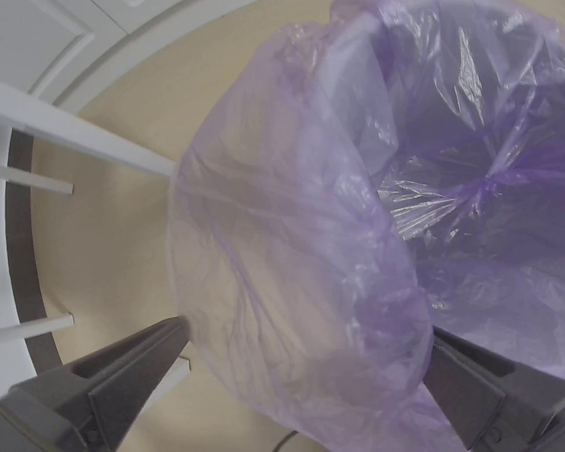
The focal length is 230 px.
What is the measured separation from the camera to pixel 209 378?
0.351 metres

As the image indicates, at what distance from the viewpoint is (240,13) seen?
37.1 cm

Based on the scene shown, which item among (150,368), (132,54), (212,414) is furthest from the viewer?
(132,54)

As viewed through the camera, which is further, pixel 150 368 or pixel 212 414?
pixel 212 414

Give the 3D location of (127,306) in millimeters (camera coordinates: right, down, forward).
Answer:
(-304, 161, 390)

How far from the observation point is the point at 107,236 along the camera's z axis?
408 millimetres

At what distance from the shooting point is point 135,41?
35.7 cm

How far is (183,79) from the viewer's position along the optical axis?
387mm

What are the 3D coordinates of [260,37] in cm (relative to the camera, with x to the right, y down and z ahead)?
(-4.5, -36.2, 35.6)

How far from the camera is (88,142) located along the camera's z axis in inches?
7.31

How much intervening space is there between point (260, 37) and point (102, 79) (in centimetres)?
40.9

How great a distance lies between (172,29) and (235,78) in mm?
226

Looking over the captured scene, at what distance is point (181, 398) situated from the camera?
1.195 feet

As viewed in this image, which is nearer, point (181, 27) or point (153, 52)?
point (181, 27)

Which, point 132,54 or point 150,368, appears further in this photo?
point 132,54

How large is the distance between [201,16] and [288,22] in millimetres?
198

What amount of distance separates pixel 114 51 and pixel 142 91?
0.123 metres

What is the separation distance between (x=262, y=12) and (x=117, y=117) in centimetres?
39.4

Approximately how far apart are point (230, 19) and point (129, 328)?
678 mm

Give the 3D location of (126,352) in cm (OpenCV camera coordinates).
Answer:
(-4.9, 4.0, 5.8)

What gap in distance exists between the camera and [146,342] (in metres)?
0.067

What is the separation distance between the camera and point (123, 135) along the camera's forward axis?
1.358 feet

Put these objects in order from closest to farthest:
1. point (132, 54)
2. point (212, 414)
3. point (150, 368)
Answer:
point (150, 368) → point (212, 414) → point (132, 54)
